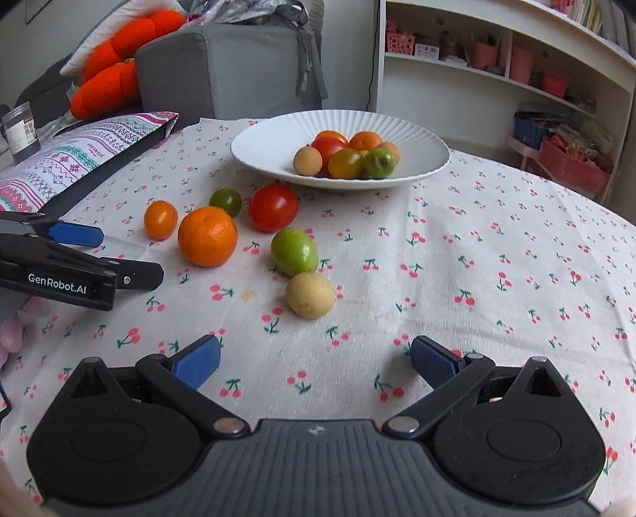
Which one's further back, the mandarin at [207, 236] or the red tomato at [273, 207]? The red tomato.
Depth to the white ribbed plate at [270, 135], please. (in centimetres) Roughly 29.8 cm from the viewpoint.
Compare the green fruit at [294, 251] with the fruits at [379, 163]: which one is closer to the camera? The nearer one is the green fruit.
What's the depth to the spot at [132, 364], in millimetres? The spot at [132, 364] sits about 138 mm away.
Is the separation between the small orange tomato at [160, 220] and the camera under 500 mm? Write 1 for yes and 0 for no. 1
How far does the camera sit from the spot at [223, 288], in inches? That's 7.1 in.
